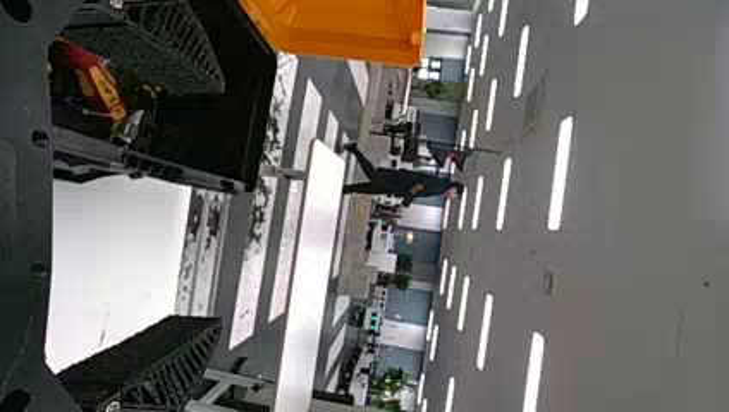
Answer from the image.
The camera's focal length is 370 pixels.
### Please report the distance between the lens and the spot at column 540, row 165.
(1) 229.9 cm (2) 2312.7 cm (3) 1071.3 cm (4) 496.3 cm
(4)

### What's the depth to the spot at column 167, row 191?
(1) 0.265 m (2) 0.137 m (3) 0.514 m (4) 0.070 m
(3)

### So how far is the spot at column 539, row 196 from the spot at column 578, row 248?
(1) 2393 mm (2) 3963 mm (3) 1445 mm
(3)

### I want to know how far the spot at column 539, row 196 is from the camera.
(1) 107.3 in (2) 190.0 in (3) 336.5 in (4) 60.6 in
(2)

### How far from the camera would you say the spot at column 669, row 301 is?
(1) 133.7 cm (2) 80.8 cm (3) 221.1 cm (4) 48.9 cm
(3)

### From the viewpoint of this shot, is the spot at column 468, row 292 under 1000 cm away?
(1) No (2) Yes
(2)

